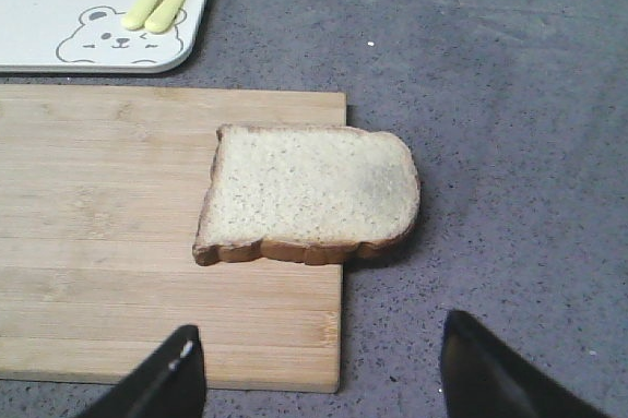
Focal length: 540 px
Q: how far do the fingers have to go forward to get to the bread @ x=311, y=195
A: About 228 mm
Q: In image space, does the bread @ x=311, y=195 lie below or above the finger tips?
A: Above
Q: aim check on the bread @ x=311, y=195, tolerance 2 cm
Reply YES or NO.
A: NO
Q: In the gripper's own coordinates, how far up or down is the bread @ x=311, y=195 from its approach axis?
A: 41 mm down
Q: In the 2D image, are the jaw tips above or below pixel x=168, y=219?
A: Below
